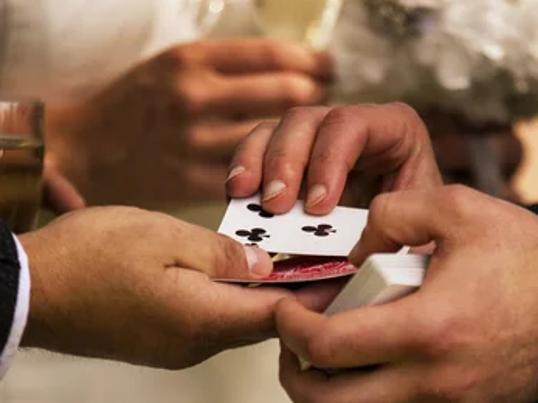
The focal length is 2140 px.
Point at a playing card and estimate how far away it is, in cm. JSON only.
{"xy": [293, 228], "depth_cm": 93.1}
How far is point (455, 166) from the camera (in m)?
1.24
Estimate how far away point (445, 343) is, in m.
0.89
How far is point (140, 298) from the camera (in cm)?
90.2
